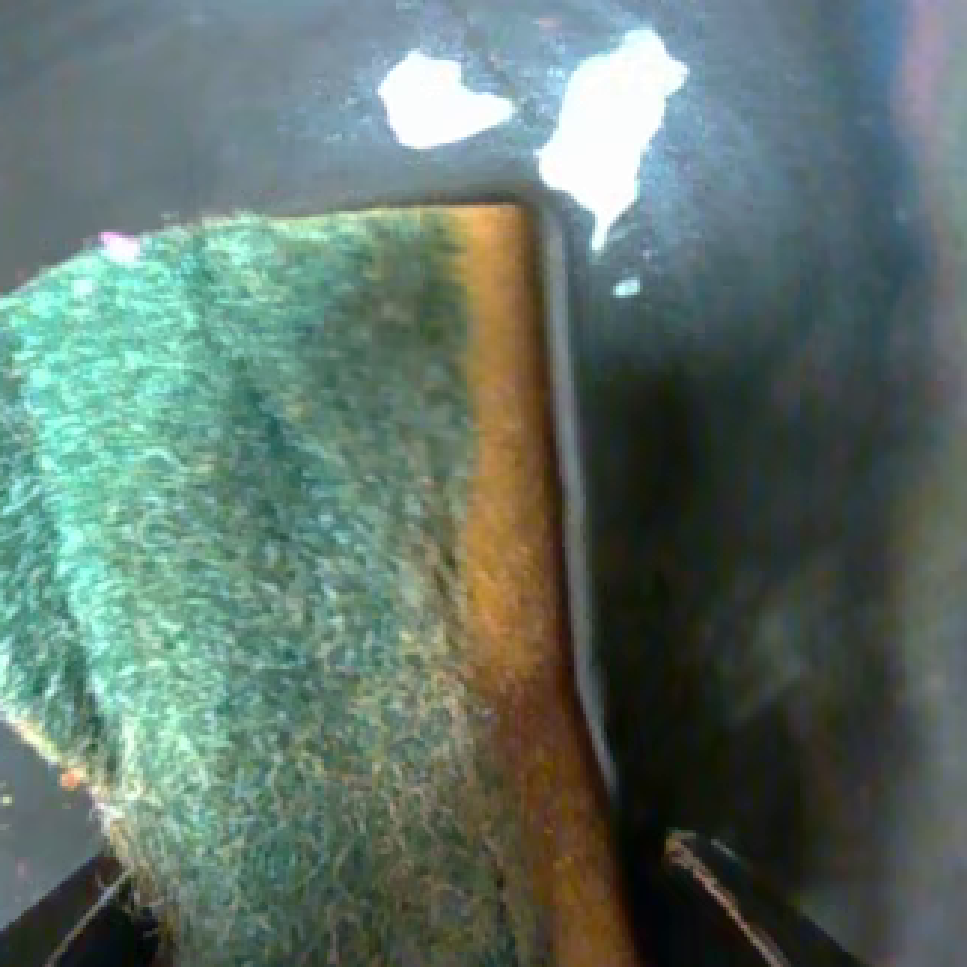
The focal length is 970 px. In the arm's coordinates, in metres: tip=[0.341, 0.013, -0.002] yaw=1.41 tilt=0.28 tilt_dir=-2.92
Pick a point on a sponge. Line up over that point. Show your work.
Sponge: at (212, 444)
Spot straight below the gripper: (408, 886)
Error right in the image ≈ -0.015 m
Error up in the image ≈ 0.044 m
Image right, in the arm's axes = (cos(yaw), sin(yaw)) = (cos(1.41), sin(1.41)) = (0.160, 0.987)
Image up, in the arm's axes = (-sin(yaw), cos(yaw)) = (-0.987, 0.160)
Move = error right · image right + error up · image up = -0.015 · (0.160, 0.987) + 0.044 · (-0.987, 0.160) = (-0.046, -0.008) m
Target = tip + move = (0.341, 0.013) + (-0.046, -0.008) = (0.295, 0.005) m
Length of the move = √((-0.046)² + (-0.008)²) = 0.047 m
Lined up before moving (within 0.02 m)? 0.047 ≥ 0.02, so no
